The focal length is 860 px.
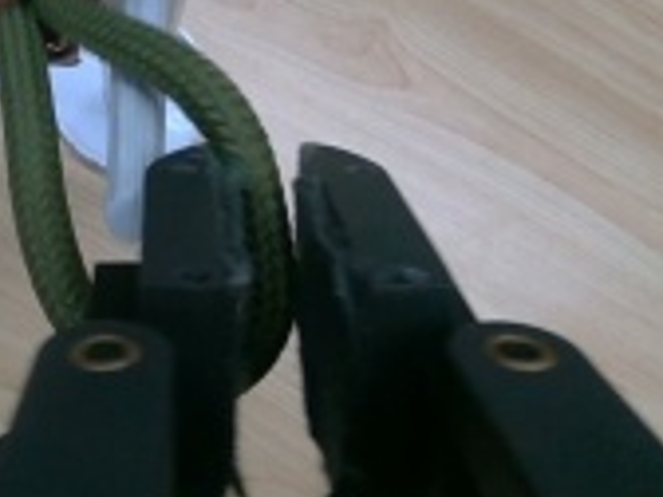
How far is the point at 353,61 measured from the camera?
1.092 ft

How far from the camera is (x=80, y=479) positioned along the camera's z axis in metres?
0.06

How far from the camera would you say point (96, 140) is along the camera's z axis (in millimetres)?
298

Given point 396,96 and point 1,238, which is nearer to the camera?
point 1,238

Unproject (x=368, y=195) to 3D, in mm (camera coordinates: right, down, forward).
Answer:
(4, -6, 100)

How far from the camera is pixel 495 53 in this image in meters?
0.35

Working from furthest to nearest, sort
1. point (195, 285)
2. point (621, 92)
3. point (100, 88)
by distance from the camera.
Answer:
1. point (621, 92)
2. point (100, 88)
3. point (195, 285)

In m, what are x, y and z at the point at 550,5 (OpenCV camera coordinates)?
(0.086, -0.097, 0.352)

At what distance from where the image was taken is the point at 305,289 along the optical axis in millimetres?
97

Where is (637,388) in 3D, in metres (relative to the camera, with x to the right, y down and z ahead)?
(0.117, 0.053, 0.364)

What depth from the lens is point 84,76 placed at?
0.30m

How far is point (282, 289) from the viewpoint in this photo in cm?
10.2

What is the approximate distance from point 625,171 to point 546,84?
0.153ft

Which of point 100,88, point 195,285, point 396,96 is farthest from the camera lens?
point 396,96

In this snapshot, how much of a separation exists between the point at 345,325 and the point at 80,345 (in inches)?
0.97

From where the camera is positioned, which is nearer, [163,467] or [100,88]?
[163,467]

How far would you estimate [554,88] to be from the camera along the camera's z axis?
1.158ft

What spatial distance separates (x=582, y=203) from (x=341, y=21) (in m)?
0.12

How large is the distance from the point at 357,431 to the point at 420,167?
263mm

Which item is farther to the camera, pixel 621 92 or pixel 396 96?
pixel 621 92

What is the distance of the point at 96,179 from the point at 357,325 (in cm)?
24.8

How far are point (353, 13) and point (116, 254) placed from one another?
0.13 m

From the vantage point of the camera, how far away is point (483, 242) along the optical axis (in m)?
0.35
